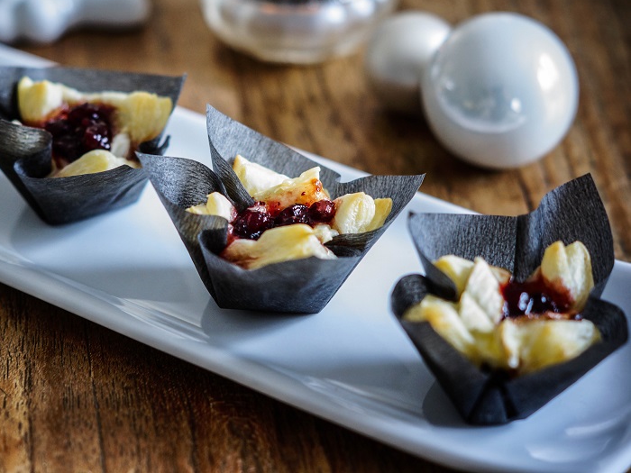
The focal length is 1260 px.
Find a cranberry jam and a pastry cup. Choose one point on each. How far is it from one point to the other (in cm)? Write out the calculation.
Cranberry jam: at (279, 217), depth ≈ 37.4 cm
Pastry cup: at (212, 231), depth ≈ 36.3 cm
Difference across the image ≈ 2.0 cm
Depth difference = 37.4 - 36.3 = 1.1 cm
Total distance = √(difference across the image² + depth difference²) = √(2.0² + 1.1²) = 2.3 cm
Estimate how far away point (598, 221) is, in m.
0.362
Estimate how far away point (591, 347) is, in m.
0.330
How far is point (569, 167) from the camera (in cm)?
46.6
